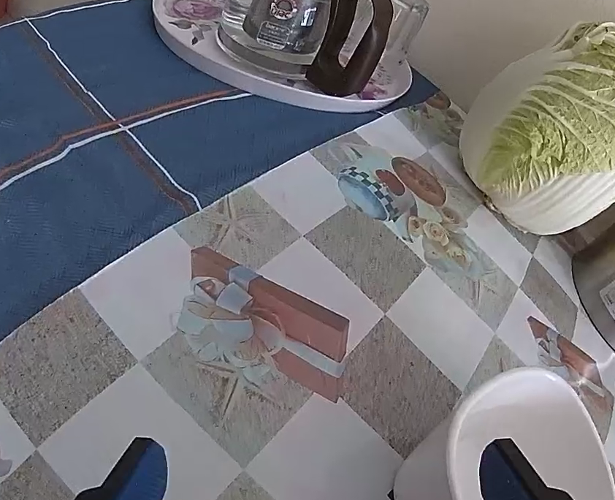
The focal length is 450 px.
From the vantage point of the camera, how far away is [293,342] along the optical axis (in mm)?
222

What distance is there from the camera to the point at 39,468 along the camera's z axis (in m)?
0.141

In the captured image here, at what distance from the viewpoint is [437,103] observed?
46.3 centimetres

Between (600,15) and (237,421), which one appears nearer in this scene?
(237,421)

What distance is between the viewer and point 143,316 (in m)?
0.200

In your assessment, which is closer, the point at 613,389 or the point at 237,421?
the point at 237,421

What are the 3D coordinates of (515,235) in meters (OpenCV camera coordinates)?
(0.185, -0.018, 0.372)

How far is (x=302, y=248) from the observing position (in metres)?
0.261

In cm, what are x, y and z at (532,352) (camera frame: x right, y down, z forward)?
(16.2, 6.9, 28.8)

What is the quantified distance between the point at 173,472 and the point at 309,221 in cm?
16.8

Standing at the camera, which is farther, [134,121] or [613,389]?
[613,389]

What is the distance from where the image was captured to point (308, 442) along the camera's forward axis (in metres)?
0.192

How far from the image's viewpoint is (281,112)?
0.338 metres

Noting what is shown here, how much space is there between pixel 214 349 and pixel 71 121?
0.598ft

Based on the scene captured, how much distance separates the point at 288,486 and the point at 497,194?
0.938ft

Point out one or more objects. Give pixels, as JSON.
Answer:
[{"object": "glass teapot", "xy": [293, 19]}]

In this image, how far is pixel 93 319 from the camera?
0.621ft

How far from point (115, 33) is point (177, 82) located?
0.097m
